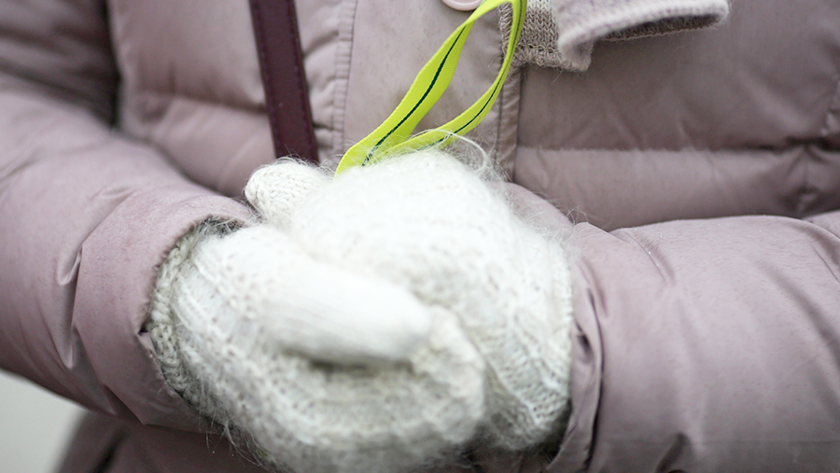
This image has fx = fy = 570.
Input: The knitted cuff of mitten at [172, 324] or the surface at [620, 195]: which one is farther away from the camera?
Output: surface at [620, 195]
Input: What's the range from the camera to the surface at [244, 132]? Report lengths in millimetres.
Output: 390
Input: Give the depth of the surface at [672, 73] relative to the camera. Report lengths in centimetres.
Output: 32.0
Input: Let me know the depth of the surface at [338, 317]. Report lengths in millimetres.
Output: 224
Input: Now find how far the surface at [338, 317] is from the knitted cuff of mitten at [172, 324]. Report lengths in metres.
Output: 0.117
